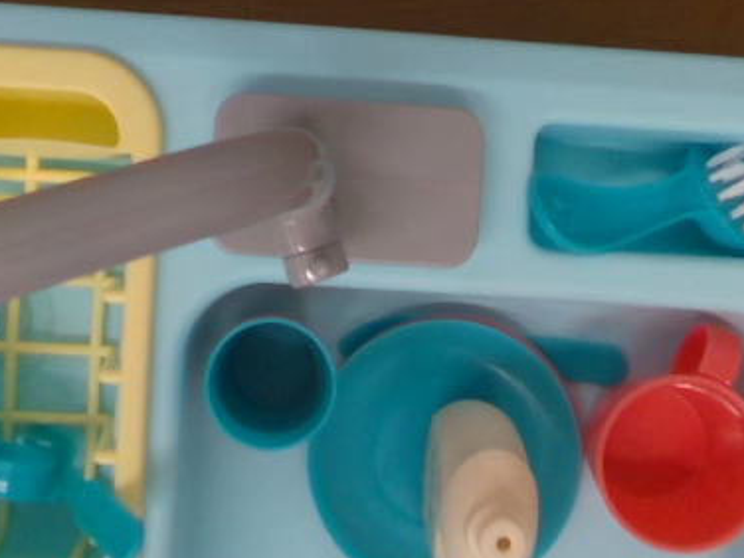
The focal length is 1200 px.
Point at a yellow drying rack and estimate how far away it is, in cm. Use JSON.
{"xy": [137, 315], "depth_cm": 52.5}
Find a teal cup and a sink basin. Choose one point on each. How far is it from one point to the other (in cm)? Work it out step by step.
Teal cup: pixel (272, 380), depth ≈ 58.7 cm
Sink basin: pixel (248, 553), depth ≈ 59.9 cm
Difference across the image ≈ 8.7 cm
Depth difference = 59.9 − 58.7 = 1.2 cm
Total distance = √(difference across the image² + depth difference²) = √(8.7² + 1.2²) = 8.8 cm
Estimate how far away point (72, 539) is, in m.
0.562
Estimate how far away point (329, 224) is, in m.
0.461
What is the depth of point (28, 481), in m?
0.556
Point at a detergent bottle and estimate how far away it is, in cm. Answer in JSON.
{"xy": [477, 503], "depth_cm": 48.3}
